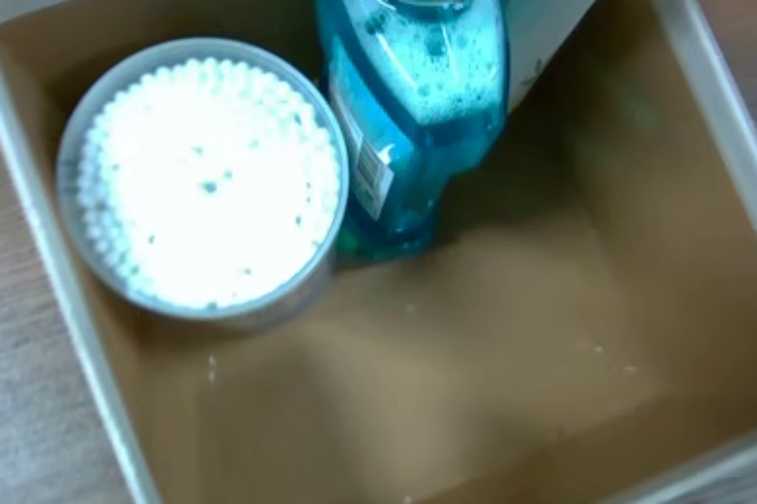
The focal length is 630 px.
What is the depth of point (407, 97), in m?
0.133
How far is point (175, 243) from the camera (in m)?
0.176
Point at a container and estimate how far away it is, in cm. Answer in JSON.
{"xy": [239, 313], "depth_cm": 17.6}
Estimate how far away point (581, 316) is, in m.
0.267
